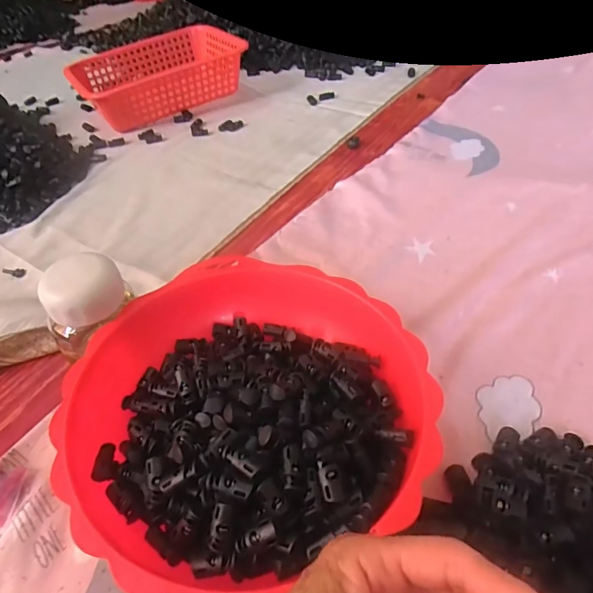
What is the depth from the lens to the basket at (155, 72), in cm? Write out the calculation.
Edge pixels: (79, 95), (248, 43)
Real size across the line of sight ≈ 32.8 cm
Apparent size = √((248 − 79)² + (95 − 43)²) = 177 px
Focal length ≈ 450 px
Depth = focal length × real size ÷ apparent size = 450 × 32.8 ÷ 177 = 83.4 cm
